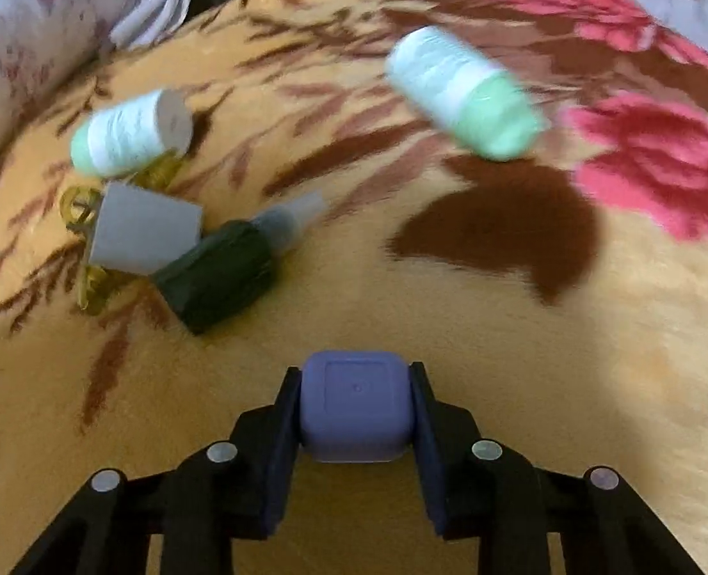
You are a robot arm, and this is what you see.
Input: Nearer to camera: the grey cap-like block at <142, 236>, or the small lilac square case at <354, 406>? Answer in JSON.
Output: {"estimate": "small lilac square case"}
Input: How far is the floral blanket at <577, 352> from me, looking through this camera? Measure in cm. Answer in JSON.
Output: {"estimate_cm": 13.0}
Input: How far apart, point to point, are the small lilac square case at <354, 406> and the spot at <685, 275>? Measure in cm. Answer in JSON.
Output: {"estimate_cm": 16.4}
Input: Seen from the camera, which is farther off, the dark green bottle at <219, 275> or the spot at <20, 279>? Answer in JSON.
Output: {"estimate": "spot at <20, 279>"}
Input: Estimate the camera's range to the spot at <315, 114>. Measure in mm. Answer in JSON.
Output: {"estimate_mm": 227}
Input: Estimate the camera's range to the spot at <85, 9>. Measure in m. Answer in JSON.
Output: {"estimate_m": 0.336}
